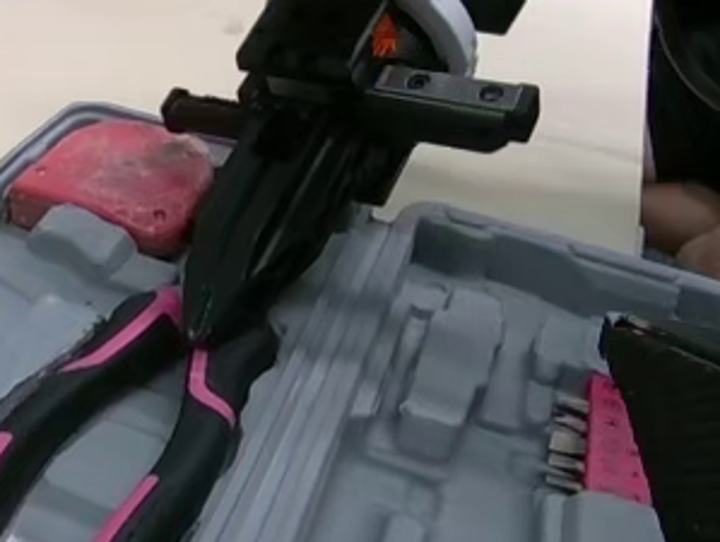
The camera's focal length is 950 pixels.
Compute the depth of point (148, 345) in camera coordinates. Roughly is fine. 25 centimetres.
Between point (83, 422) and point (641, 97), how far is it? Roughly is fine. Around 36 centimetres.
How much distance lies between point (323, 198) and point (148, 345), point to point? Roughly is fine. My estimate is 6 centimetres.
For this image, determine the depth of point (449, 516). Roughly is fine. Estimated at 23 centimetres.
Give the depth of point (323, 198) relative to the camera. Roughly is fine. 26 centimetres or so.
